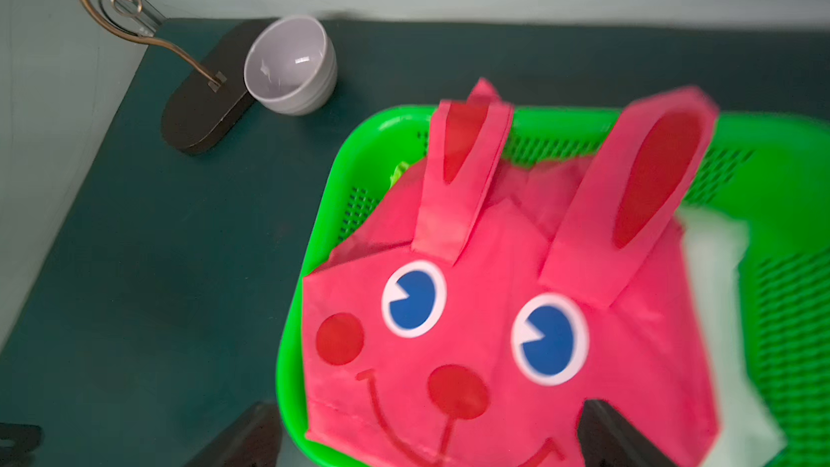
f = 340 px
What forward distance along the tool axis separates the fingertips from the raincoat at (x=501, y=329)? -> 0.136 m
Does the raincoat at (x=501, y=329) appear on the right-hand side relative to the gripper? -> yes
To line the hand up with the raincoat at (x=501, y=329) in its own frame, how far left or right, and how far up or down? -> right: 0.059 m, down: 0.083 m
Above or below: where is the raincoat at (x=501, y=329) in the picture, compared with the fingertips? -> above
